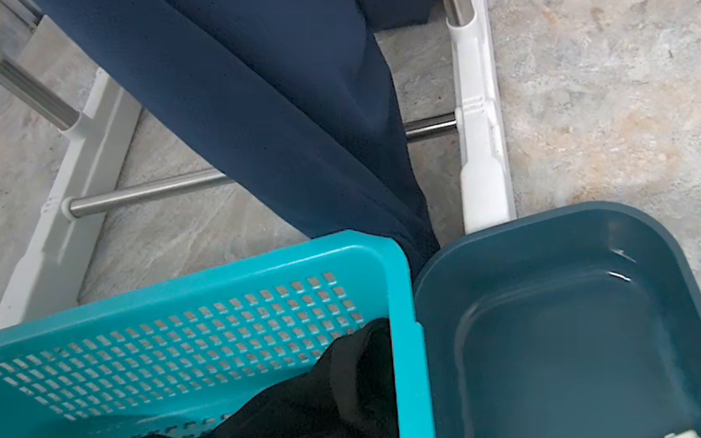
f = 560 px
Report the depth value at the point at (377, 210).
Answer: 33 cm
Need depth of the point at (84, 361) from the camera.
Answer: 42 cm
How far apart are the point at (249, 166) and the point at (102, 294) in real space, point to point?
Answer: 33 cm
